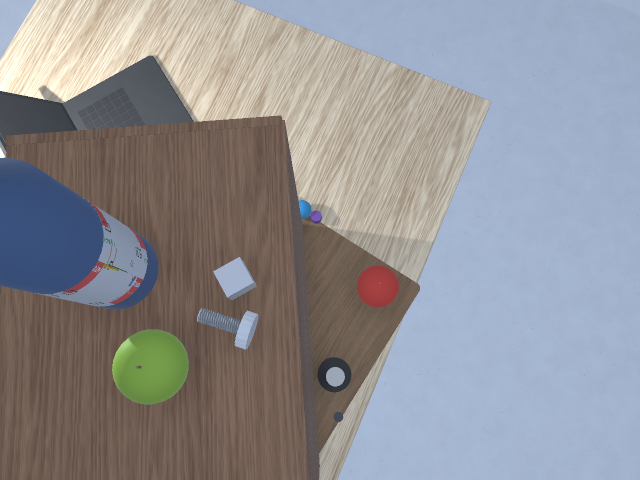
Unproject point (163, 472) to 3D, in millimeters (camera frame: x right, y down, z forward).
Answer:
(-160, 237, 566)

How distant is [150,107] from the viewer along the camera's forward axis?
1.220 metres

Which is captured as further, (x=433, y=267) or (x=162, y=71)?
(x=433, y=267)

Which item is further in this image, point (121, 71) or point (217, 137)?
point (121, 71)

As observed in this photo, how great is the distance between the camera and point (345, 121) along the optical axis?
1222mm

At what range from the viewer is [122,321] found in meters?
0.598

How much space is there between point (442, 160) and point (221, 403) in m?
0.800

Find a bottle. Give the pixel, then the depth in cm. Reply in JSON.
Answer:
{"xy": [334, 374], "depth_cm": 88.7}

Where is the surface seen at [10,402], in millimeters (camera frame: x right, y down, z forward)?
(-325, 170, 582)

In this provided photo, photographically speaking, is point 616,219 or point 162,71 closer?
point 162,71

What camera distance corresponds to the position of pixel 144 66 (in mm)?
1240

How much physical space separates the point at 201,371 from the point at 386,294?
1.799ft

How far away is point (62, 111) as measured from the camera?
1206 mm

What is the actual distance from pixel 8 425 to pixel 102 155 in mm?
305

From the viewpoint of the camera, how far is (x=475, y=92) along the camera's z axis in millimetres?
1978

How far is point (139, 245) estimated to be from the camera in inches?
21.81

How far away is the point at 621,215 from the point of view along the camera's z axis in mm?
1882

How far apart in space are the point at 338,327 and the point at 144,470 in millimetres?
606
